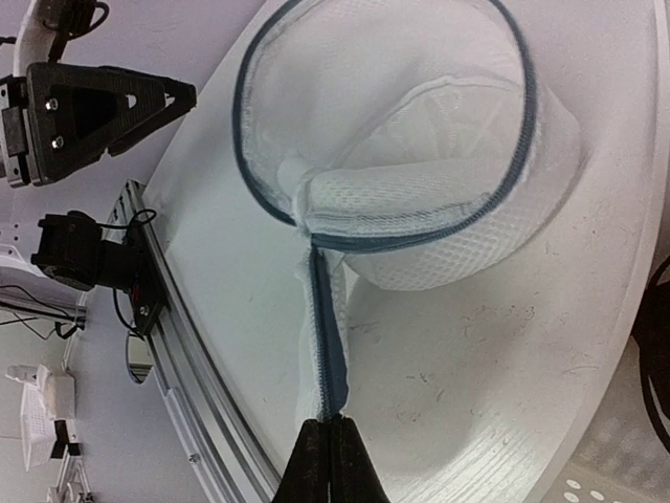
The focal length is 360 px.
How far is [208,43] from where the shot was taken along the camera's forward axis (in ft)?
1.646

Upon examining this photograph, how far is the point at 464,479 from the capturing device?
0.173 m

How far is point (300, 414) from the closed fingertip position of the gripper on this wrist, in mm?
179

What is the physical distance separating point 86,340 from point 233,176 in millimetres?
501

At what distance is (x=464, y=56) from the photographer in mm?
226

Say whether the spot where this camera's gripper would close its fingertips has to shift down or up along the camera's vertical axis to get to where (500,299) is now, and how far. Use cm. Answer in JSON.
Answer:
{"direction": "up", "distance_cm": 2.4}

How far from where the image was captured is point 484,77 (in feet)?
0.715

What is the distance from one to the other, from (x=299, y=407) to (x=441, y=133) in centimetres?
22.3

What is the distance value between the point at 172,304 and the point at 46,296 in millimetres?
411

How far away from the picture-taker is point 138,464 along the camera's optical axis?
1.259 feet

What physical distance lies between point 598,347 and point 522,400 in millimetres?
51

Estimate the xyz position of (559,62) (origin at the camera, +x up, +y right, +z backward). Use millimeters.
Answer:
(133, 161, -191)

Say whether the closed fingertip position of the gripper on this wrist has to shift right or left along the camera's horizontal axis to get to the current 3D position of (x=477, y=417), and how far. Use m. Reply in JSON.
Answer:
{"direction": "right", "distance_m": 0.085}

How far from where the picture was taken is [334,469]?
0.070 m

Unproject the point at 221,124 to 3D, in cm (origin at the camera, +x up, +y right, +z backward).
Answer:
(17.3, -14.3, -45.1)

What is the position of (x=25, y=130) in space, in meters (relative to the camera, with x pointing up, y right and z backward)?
(0.065, -0.160, -0.136)

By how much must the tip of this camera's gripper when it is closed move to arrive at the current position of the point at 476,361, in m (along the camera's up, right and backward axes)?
(-0.012, 0.086, -0.096)

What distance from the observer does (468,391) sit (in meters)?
0.189

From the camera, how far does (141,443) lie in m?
0.387

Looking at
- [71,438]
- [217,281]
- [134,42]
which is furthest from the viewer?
[71,438]

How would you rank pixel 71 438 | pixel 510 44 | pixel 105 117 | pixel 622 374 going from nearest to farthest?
1. pixel 622 374
2. pixel 105 117
3. pixel 510 44
4. pixel 71 438

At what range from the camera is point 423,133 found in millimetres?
230

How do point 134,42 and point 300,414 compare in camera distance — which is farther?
point 134,42

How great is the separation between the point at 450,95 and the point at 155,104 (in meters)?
0.190

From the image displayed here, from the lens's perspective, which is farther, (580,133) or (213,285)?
(213,285)
